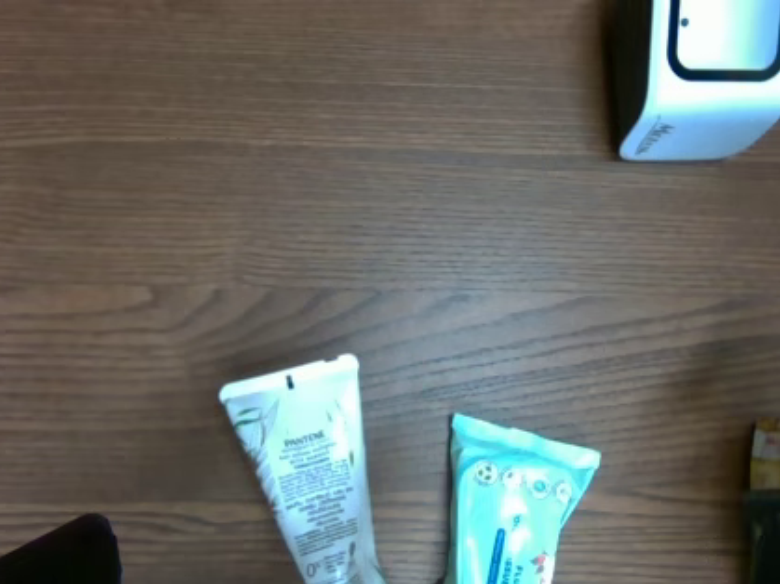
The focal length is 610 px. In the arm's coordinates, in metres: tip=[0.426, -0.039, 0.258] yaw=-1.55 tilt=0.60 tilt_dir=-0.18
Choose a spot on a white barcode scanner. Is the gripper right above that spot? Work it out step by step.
White barcode scanner: pixel (702, 49)
Going straight down, the gripper lands at: (362, 454)
Gap right in the picture: about 0.181 m
Gap up in the picture: about 0.226 m
Picture right, in the arm's axes = (cos(yaw), sin(yaw)) = (cos(-1.55), sin(-1.55)) = (0.021, -1.000)
Picture up, in the arm's axes = (-sin(yaw), cos(yaw)) = (1.000, 0.021)
Move = gap right * picture right + gap up * picture up = 0.181 * (0.021, -1.000) + 0.226 * (1.000, 0.021) = (0.230, -0.176) m
Target = tip + move = (0.426, -0.039) + (0.230, -0.176) = (0.656, -0.215) m
Distance to move = sqrt(0.230^2 + (-0.176)^2) = 0.290 m
Lined up (within 0.02 m)? 0.290 >= 0.02, so no
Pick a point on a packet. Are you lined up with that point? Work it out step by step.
Packet: pixel (524, 473)
Going straight down, the gripper lands at: (362, 454)
Gap right in the picture: about 0.091 m
Gap up in the picture: about -0.010 m
Picture right, in the arm's axes = (cos(yaw), sin(yaw)) = (cos(-1.55), sin(-1.55)) = (0.021, -1.000)
Picture up, in the arm's axes = (-sin(yaw), cos(yaw)) = (1.000, 0.021)
Move = gap right * picture right + gap up * picture up = 0.091 * (0.021, -1.000) + (-0.010) * (1.000, 0.021) = (-0.008, -0.091) m
Target = tip + move = (0.426, -0.039) + (-0.008, -0.091) = (0.418, -0.130) m
Distance to move = sqrt((-0.008)^2 + (-0.091)^2) = 0.091 m
Lined up (within 0.02 m)? 0.091 >= 0.02, so no
